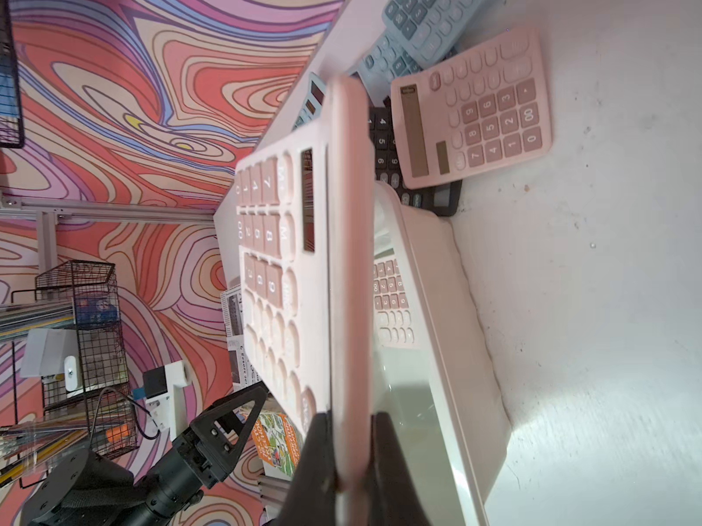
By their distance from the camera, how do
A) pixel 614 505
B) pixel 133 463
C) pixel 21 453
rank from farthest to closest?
1. pixel 133 463
2. pixel 21 453
3. pixel 614 505

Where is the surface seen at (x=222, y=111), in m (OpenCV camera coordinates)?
(-0.272, -0.300, 0.631)

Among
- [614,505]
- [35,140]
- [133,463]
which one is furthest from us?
[133,463]

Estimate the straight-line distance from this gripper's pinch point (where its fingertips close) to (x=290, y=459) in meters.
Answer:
0.58

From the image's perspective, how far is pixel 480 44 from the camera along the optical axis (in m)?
0.30

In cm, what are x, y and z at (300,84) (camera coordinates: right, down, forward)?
(-9.8, -32.3, 57.4)

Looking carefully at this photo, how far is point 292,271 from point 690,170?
12.07 inches

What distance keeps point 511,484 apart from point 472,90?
406 mm

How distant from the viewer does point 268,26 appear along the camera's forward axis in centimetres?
50.6

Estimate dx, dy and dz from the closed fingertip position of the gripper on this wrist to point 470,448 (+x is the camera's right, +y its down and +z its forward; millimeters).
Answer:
(91, 85, 134)

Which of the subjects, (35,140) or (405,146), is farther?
(35,140)

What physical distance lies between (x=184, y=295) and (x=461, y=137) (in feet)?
2.69

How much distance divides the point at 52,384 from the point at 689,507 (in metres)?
0.94

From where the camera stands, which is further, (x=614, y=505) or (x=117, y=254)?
(x=117, y=254)

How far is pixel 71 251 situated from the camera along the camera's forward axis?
72.2 centimetres

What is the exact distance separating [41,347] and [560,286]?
0.73m

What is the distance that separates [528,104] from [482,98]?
4.3 centimetres

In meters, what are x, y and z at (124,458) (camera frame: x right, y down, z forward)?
(-0.485, 0.392, 0.642)

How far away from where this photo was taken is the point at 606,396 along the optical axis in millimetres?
263

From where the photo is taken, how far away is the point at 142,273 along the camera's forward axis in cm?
79.9

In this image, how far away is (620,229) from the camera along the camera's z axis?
250 mm

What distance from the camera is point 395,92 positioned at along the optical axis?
0.34m

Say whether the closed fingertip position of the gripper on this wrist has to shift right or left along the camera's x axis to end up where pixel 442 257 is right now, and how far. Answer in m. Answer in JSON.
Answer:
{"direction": "right", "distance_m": 0.095}

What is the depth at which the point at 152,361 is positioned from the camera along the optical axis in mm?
747

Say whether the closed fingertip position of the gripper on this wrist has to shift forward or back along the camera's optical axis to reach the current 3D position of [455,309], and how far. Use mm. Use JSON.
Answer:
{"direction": "forward", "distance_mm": 201}

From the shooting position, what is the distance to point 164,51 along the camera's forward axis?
496 millimetres

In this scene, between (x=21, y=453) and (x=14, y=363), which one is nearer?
(x=21, y=453)
